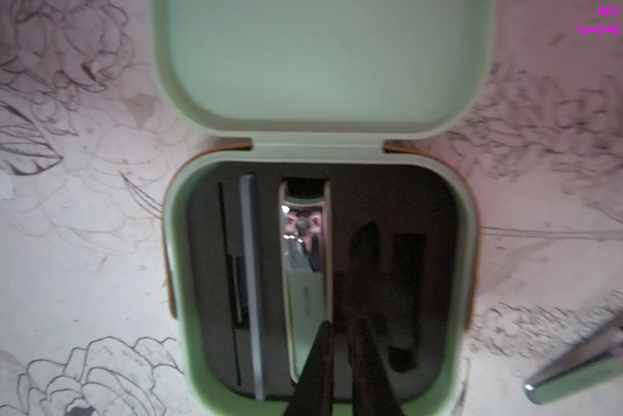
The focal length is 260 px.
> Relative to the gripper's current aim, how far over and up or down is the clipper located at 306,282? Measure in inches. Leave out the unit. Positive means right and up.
[-0.6, 0.6]
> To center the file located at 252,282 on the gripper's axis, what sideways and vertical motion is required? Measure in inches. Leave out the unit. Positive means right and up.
[-1.4, 0.6]
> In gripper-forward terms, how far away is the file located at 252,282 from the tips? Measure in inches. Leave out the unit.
0.4
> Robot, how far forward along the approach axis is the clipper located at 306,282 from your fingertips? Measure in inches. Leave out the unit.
0.3
